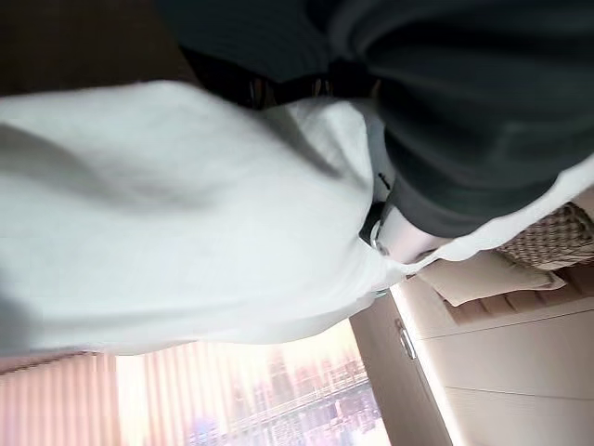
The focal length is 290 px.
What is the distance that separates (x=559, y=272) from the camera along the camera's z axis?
3.251ft

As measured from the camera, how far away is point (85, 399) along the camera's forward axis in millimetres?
1444

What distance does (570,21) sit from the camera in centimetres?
9.2

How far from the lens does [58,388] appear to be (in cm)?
144.7

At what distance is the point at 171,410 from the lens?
1469 millimetres

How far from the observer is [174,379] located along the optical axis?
1.52m
